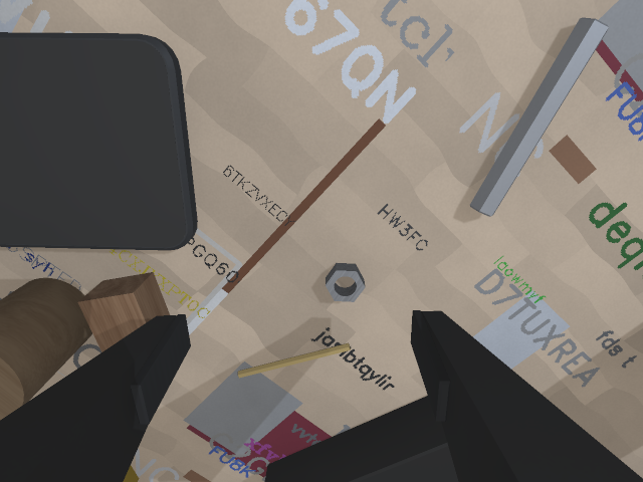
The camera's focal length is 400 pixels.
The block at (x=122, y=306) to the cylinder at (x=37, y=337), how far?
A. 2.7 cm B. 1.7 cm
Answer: A.
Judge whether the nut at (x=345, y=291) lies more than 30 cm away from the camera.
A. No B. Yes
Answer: A.
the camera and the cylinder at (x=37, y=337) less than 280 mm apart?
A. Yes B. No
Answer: A.
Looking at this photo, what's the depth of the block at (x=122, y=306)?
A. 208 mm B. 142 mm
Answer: B.
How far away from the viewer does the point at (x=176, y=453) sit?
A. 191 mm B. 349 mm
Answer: A.
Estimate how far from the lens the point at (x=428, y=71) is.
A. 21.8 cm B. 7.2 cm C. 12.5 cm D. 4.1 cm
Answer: C.
